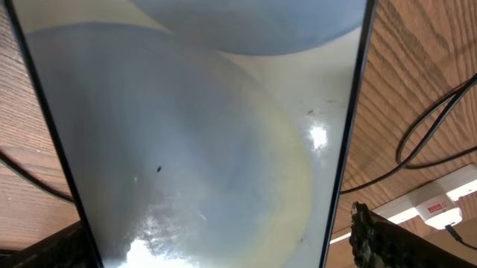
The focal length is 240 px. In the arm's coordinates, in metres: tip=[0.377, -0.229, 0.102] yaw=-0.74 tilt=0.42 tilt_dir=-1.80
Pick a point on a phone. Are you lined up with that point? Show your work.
Phone: pixel (171, 163)
Spot straight below the gripper: (205, 70)
Offset right in the picture: about -0.018 m
Offset up in the picture: about 0.035 m, after correcting for the viewing angle (in raw pixels, the point is below the landing spot)
Picture right, in the arm's axes = (cos(yaw), sin(yaw)) = (cos(-0.74), sin(-0.74)) = (0.738, -0.674)
Picture up, in the arm's axes = (-sin(yaw), cos(yaw)) = (0.674, 0.738)
Move = offset right * picture right + offset up * picture up = -0.018 * (0.738, -0.674) + 0.035 * (0.674, 0.738) = (0.010, 0.038) m
New position = tip + move = (0.377, -0.229) + (0.010, 0.038) = (0.387, -0.191) m
Length of the move = sqrt(0.010^2 + 0.038^2) = 0.039 m
Lined up (within 0.02 m)? 0.039 >= 0.02, so no
